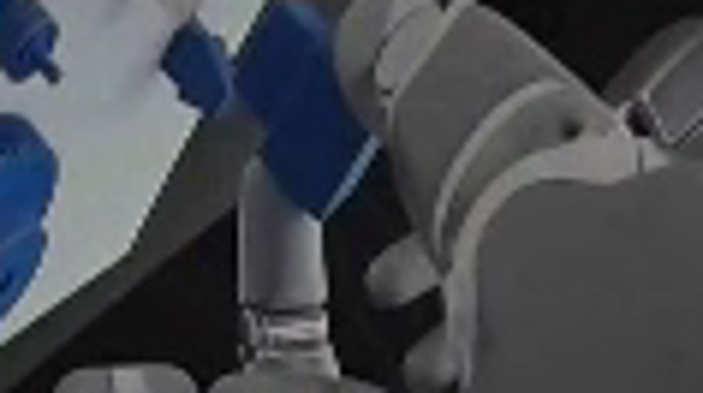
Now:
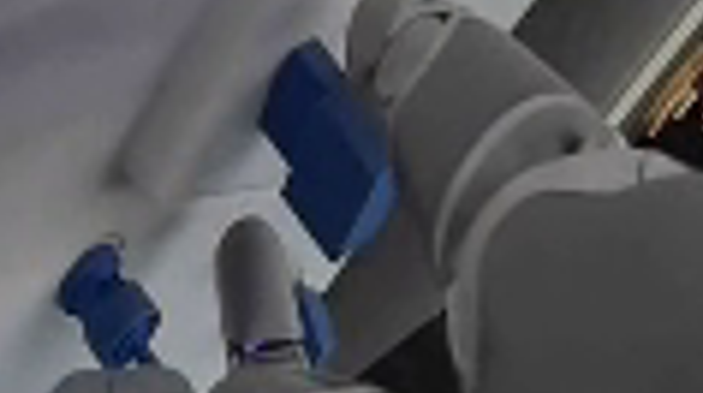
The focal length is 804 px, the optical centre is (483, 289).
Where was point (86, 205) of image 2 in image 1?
out of view
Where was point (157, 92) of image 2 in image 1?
out of view
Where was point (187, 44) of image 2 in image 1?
out of view
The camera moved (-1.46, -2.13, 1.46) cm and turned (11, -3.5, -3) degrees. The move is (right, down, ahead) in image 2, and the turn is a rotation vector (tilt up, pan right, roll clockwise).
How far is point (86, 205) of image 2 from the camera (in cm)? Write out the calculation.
Same point in image 1: out of view, so can't triangulate
Estimated depth ~ 12.0 cm
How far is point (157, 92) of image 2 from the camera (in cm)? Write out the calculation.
Same point in image 1: out of view, so can't triangulate
Estimated depth ~ 11.7 cm
